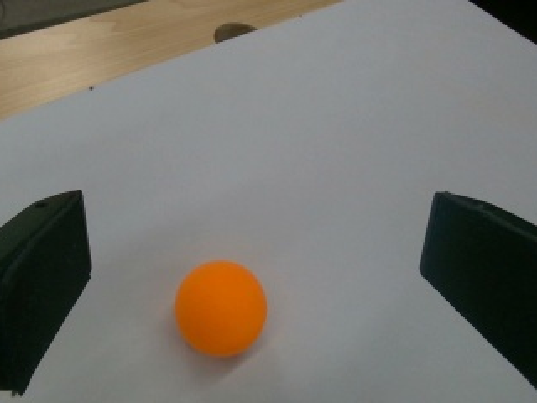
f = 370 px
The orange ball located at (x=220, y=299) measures 38 millimetres across.
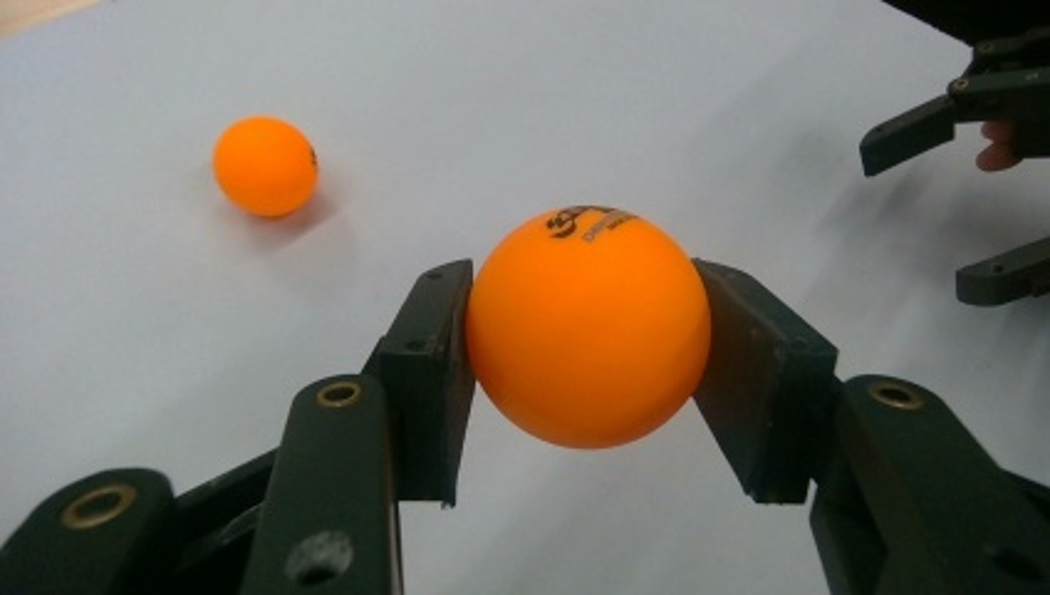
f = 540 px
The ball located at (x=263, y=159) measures 39 millimetres across.
